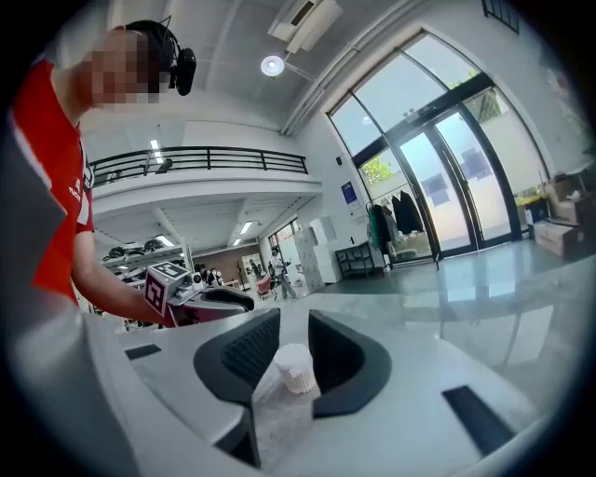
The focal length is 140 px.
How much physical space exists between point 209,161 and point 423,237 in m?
4.18

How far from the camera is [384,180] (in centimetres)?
240.1

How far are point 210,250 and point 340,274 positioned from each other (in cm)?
467.9

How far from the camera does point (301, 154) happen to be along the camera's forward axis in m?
3.64

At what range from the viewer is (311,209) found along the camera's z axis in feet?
12.45

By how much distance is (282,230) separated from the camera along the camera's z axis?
5241mm

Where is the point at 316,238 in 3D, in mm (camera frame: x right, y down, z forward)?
(466, 18, 3479)

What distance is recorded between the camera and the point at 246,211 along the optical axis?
3.61m

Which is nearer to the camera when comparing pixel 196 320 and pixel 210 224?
pixel 196 320

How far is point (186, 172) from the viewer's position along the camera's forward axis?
184.2cm

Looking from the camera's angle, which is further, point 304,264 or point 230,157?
point 304,264

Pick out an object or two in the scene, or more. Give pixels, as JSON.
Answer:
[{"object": "container", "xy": [294, 368]}]

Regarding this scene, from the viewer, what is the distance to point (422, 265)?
6.234 feet

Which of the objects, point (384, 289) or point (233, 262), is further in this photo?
point (233, 262)

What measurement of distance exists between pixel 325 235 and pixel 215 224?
3046 millimetres

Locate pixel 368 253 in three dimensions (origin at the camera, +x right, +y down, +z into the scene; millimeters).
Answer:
(1368, 320, 2538)

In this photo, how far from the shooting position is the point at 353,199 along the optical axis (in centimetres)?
271.8

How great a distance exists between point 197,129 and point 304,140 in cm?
271.6
